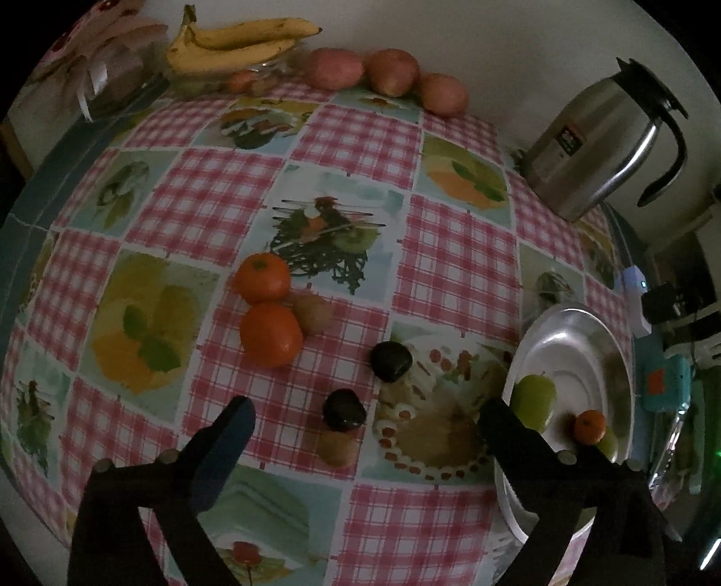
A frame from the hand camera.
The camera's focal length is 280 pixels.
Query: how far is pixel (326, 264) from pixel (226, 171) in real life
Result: Roughly 0.143 meters.
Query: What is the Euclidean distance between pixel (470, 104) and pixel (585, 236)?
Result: Roughly 0.273 meters.
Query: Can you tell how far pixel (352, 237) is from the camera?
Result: It's roughly 0.217 meters from the lens.
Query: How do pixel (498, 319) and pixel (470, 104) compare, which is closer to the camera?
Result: Pixel (498, 319).
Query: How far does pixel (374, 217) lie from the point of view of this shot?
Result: Looks like 0.227 meters.
